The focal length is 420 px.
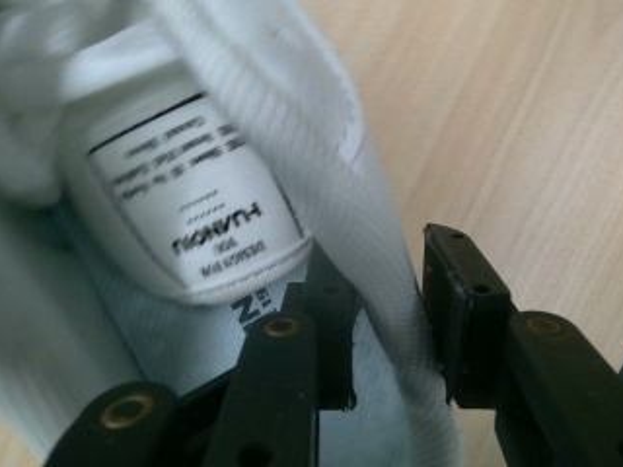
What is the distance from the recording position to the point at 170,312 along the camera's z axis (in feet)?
0.478

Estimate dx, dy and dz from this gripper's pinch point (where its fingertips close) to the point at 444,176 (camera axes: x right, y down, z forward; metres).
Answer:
(0.032, -0.030, 0.047)

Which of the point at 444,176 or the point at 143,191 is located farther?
the point at 444,176

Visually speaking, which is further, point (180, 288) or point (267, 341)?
point (180, 288)

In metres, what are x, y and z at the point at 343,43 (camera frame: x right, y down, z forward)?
(0.012, -0.071, 0.156)

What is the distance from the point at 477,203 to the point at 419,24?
0.071 meters

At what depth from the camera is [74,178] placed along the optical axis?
0.134m

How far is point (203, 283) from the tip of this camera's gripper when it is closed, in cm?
5.8

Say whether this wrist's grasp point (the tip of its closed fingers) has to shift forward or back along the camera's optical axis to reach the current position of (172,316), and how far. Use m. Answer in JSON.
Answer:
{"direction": "forward", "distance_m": 0.034}

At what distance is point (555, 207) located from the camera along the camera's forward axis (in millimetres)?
158

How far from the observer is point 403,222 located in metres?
0.162

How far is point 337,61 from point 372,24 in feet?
0.076

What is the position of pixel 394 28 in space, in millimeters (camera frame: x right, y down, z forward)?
(31, -77, 155)

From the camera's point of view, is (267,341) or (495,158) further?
(495,158)

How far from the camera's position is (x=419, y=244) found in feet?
0.535

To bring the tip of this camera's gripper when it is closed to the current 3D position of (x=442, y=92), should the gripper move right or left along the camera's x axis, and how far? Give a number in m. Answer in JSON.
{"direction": "right", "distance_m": 0.031}

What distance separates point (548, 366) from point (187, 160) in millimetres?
119

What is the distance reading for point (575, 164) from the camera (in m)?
0.156

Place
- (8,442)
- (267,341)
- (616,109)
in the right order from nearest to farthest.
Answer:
(267,341)
(616,109)
(8,442)

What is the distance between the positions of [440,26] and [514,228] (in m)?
0.082

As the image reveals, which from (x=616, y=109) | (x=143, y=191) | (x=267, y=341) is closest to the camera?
(x=267, y=341)

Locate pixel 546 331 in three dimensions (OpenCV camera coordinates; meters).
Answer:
(0.039, 0.016, 0.066)

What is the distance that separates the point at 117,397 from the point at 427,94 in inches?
5.57

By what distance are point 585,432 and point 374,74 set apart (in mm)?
139

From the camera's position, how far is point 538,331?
66 millimetres

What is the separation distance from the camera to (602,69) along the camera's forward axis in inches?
6.00

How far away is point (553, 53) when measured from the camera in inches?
6.02
